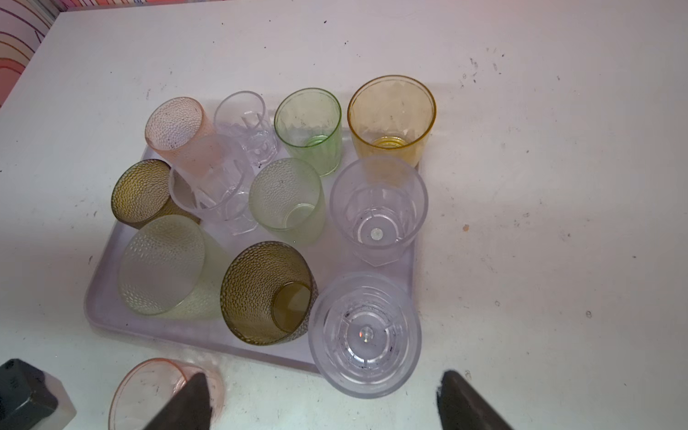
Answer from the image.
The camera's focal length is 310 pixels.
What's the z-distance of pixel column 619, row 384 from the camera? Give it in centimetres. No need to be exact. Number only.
28

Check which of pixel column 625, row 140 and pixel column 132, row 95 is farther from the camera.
pixel column 132, row 95

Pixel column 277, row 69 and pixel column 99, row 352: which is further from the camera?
pixel column 277, row 69

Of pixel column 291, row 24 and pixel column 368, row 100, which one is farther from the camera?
pixel column 291, row 24

